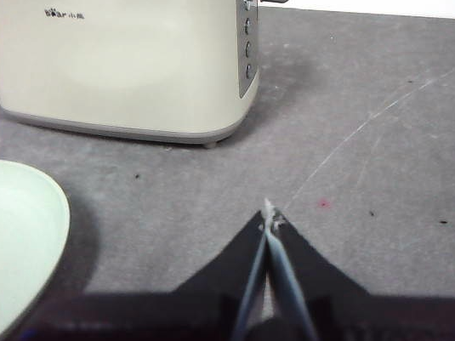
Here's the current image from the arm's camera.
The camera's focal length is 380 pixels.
Operator: how far do the fingers have to go forward to get to the toaster at (x=122, y=40)
Robot: About 18.9 cm.
Operator: Please report the distance between the fingertips and the plate at (x=28, y=204).
Robot: About 21.8 cm.
Operator: Where does the toaster at (x=122, y=40) sit laterally compared with the fingertips?
Robot: 11.1 cm to the left.
